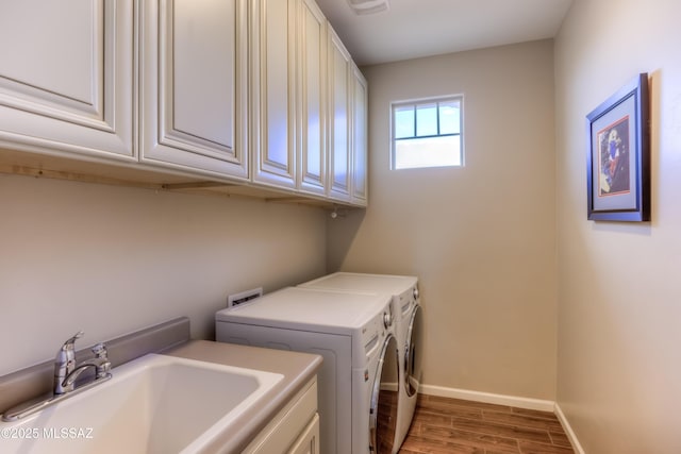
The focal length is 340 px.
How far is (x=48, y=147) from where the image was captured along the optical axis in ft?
2.03

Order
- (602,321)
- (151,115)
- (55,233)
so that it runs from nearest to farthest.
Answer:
(151,115) < (55,233) < (602,321)

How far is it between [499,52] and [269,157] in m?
2.08

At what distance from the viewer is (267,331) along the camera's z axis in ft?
4.48

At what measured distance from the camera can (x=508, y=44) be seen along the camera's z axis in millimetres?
2420

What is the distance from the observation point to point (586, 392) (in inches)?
70.5

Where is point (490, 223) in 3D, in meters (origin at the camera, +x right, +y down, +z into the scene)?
(1.09, -0.02, 2.47)

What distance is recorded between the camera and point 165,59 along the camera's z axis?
0.84 metres

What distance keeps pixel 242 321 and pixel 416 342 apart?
1345mm

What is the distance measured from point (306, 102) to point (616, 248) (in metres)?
1.52

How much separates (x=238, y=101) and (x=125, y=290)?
747 mm

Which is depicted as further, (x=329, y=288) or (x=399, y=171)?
(x=399, y=171)

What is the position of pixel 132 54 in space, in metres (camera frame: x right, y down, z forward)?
(-0.47, -0.39, 0.76)

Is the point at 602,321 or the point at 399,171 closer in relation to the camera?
the point at 602,321

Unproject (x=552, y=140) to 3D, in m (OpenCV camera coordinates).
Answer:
(1.47, -0.60, 2.35)

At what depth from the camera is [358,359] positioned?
1266 millimetres

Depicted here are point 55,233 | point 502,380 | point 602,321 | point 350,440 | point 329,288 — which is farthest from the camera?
point 502,380

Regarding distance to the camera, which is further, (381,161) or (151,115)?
(381,161)

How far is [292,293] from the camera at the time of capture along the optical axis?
6.18ft

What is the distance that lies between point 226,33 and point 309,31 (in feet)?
2.29

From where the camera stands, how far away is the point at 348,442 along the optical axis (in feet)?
4.26

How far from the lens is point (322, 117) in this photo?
71.1 inches

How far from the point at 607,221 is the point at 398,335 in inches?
43.5
